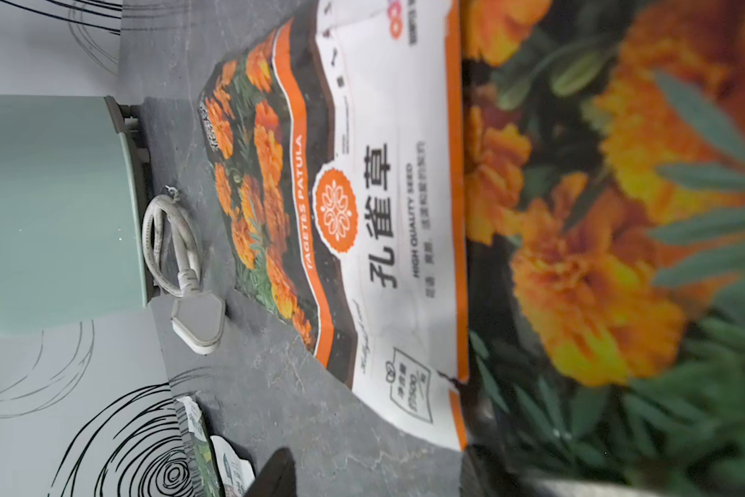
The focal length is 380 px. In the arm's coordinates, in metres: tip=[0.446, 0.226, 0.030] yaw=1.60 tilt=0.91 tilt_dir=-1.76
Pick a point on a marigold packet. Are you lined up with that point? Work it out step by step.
Marigold packet: pixel (330, 112)
Where the gripper would land, going straight down: (418, 440)
Error right in the picture: about -0.034 m
Error up in the picture: about 0.078 m
Picture right, in the arm's axes = (cos(yaw), sin(yaw)) = (cos(1.60), sin(1.60)) = (-0.029, 1.000)
Picture up, in the arm's axes = (-sin(yaw), cos(yaw)) = (-1.000, -0.029)
Move = error right * picture right + error up * picture up = -0.034 * (-0.029, 1.000) + 0.078 * (-1.000, -0.029) = (-0.077, -0.036) m
Target = tip + move = (0.446, 0.226) + (-0.077, -0.036) = (0.369, 0.190) m
Length of the move = sqrt((-0.077)^2 + (-0.036)^2) = 0.085 m
Lined up (within 0.02 m)? 0.085 >= 0.02, so no
